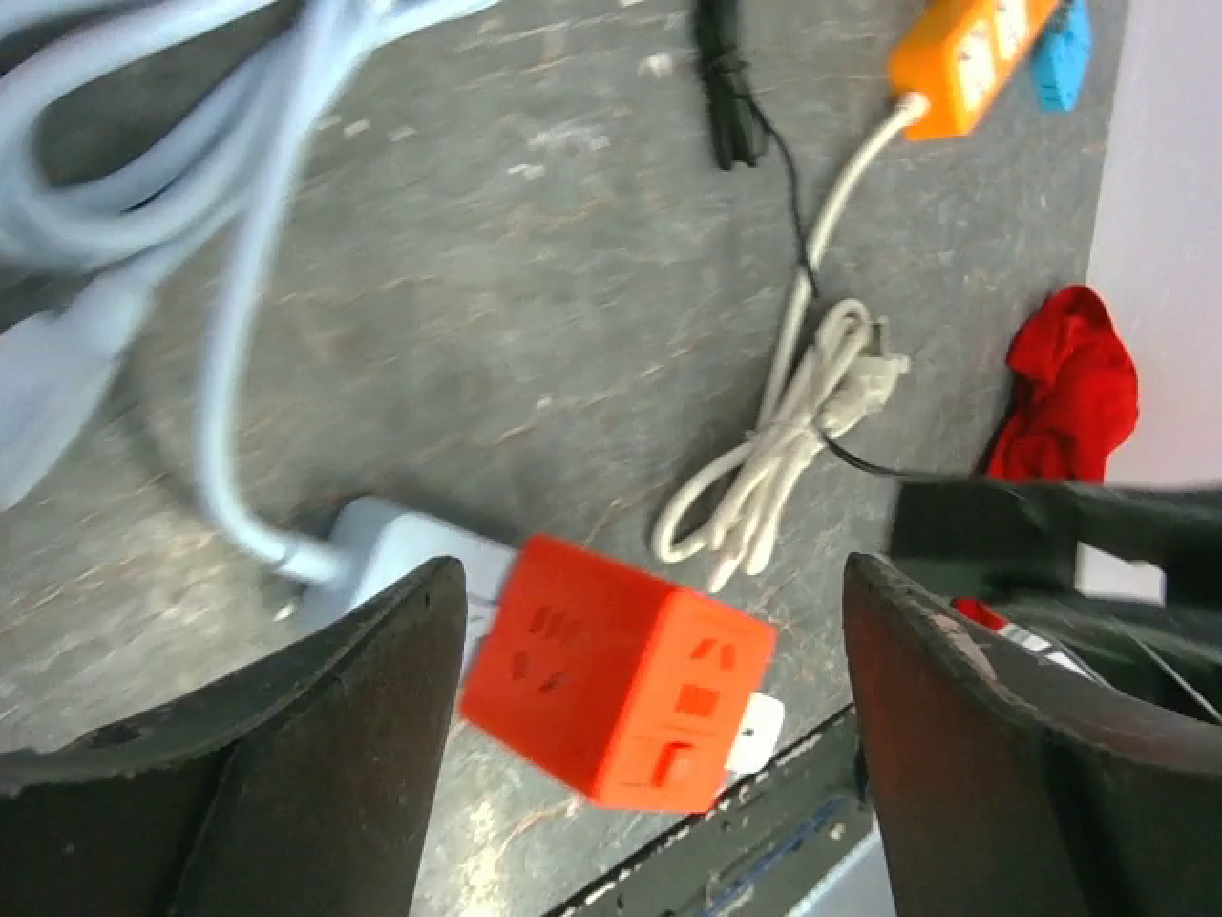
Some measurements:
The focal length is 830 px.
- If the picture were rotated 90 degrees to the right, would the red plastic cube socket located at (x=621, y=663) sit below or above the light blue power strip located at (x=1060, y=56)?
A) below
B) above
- B) above
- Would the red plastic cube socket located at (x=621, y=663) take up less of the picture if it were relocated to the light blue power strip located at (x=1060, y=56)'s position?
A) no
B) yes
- B) yes
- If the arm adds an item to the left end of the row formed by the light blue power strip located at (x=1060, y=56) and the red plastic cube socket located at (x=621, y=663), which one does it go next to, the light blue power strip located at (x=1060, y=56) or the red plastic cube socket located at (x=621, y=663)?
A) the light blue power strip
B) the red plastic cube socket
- B) the red plastic cube socket
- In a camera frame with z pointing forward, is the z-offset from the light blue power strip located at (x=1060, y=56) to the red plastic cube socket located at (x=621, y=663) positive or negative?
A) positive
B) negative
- B) negative
